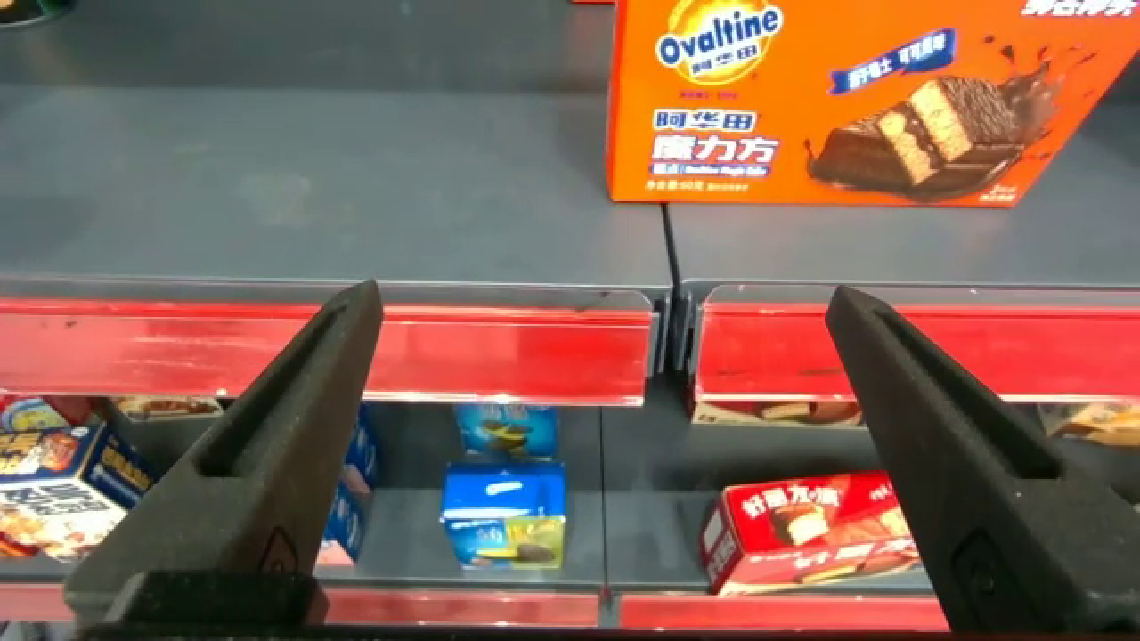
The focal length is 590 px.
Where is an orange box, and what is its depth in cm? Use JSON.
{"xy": [793, 100], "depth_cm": 19.8}
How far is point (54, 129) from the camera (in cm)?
27.4
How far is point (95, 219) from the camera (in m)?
0.233
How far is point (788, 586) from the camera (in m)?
0.494
